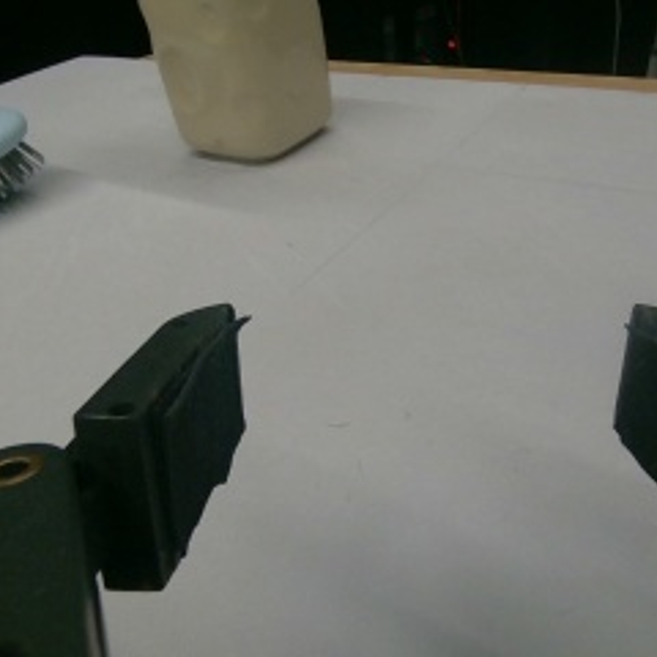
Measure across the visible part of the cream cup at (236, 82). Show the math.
Physical size: about 9.7 cm
Edge pixels: (162, 82), (329, 82)
Apparent size = 329 - 162 = 167 px
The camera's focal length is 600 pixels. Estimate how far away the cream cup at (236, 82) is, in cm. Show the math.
Depth = focal length * physical size / apparent size = 600 * 9.7 / 167 = 34.9 cm
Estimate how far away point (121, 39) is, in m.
1.408
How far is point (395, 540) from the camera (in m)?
0.150
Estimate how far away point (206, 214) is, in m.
0.309
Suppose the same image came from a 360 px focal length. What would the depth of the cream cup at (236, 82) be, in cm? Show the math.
Depth = focal length * physical size / apparent size = 360 * 9.7 / 167 = 20.9 cm
